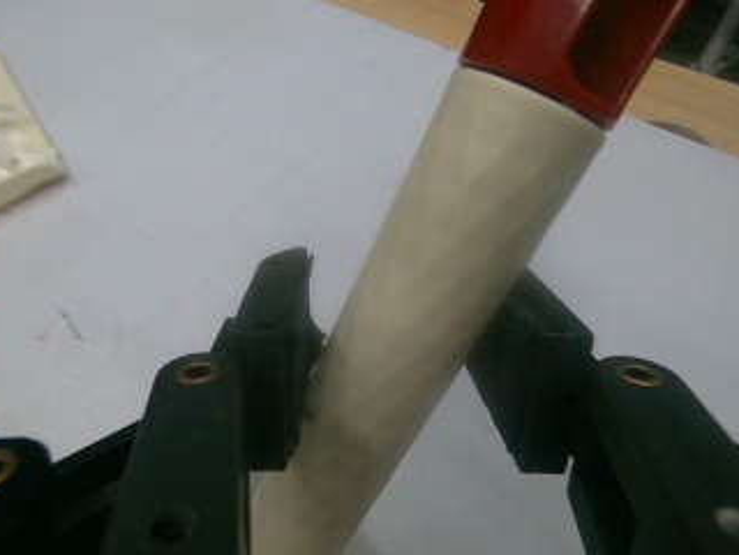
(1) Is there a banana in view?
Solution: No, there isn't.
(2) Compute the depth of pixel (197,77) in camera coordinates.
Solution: 34.0cm
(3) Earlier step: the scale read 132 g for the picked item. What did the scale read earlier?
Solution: 132 g
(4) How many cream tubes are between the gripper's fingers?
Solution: Just one.
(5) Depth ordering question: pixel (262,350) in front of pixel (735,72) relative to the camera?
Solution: yes
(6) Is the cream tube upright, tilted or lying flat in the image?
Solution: It appears tilted in the image.
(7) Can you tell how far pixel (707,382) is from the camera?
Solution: 20.5cm
